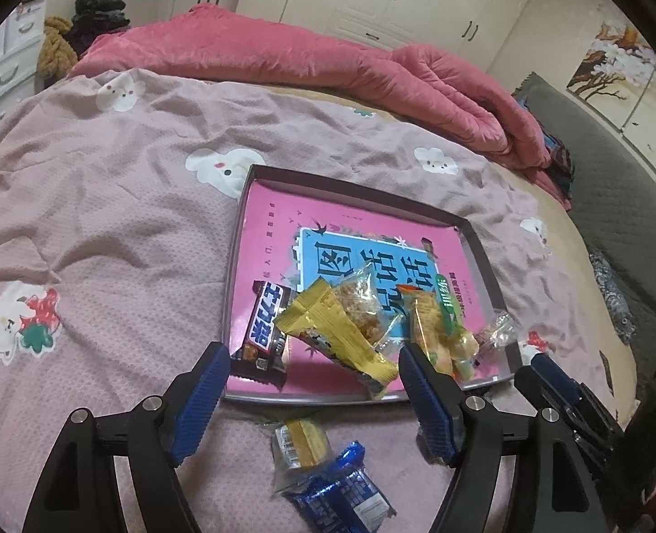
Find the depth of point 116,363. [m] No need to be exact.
~0.13m
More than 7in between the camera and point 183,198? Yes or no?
Yes
